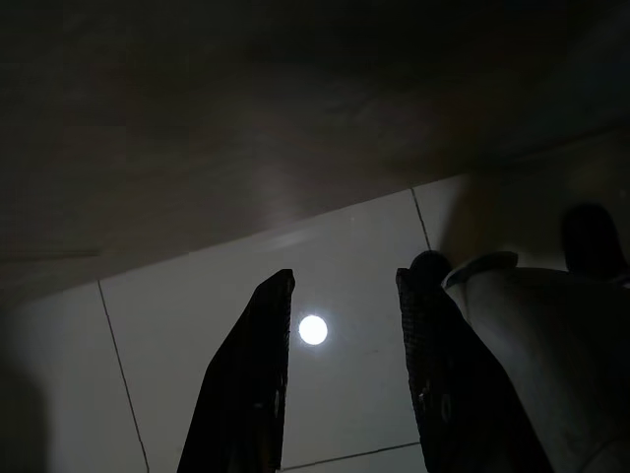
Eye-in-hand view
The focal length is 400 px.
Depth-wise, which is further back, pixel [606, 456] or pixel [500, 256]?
pixel [500, 256]

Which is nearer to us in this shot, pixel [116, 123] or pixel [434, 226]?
pixel [116, 123]

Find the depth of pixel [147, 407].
71.4 cm

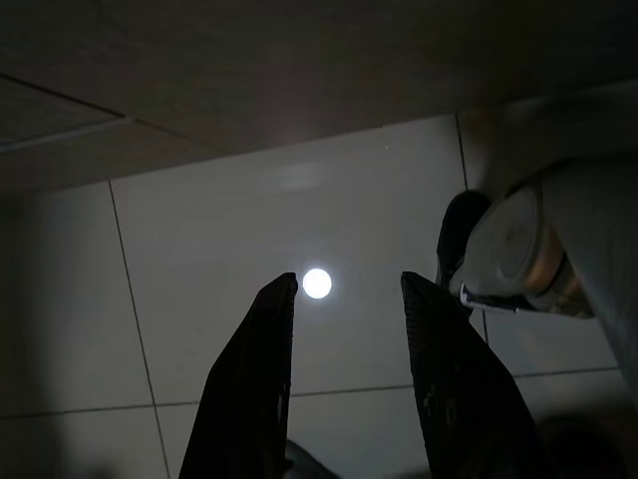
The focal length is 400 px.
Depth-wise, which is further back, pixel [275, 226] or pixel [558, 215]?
pixel [275, 226]

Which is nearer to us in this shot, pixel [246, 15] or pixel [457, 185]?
pixel [246, 15]

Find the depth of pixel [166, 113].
33.3 cm

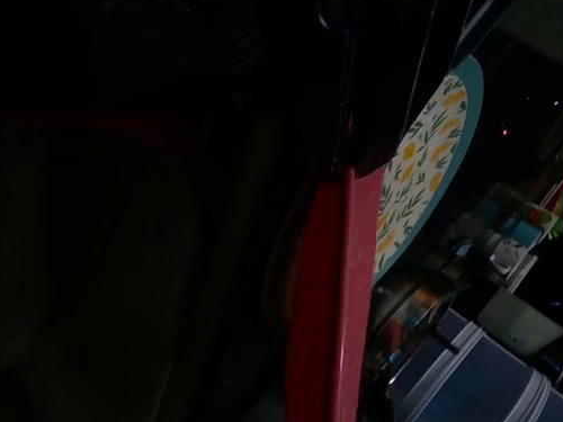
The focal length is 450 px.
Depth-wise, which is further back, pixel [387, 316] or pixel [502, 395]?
pixel [502, 395]

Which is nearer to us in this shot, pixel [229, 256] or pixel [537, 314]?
pixel [229, 256]

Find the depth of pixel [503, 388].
53.3 cm

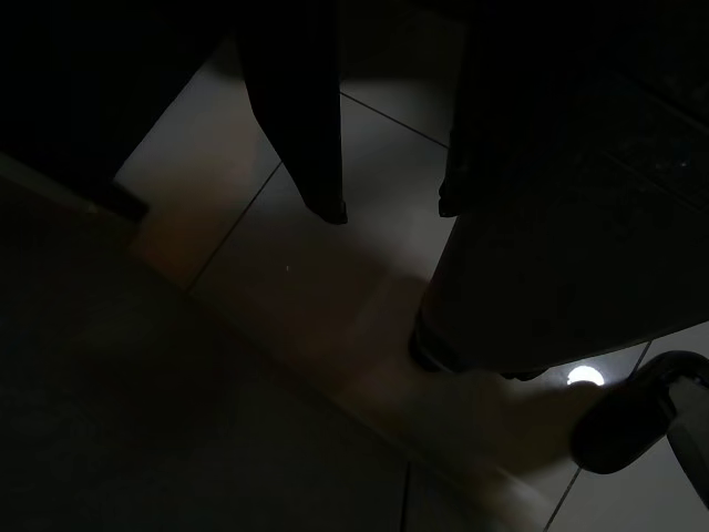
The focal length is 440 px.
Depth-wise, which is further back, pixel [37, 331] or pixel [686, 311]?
pixel [37, 331]

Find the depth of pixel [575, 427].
53.7 cm

